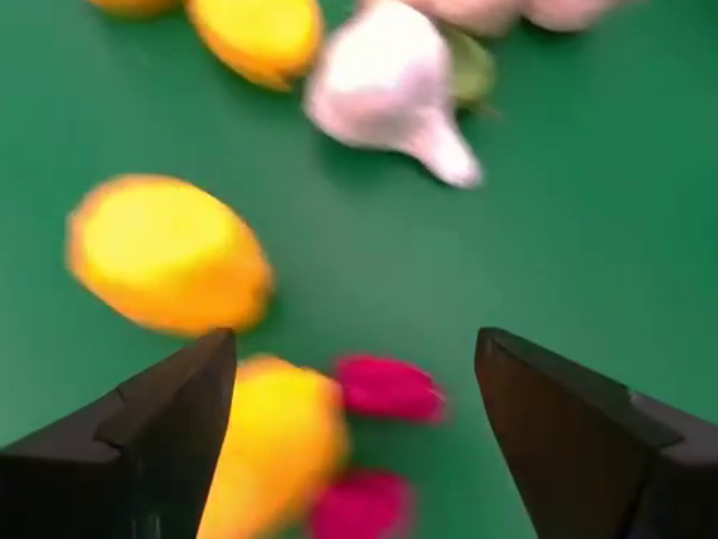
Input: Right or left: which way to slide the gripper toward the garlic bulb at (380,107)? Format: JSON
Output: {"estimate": "right"}
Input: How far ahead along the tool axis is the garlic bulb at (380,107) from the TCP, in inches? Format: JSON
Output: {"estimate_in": 3.5}
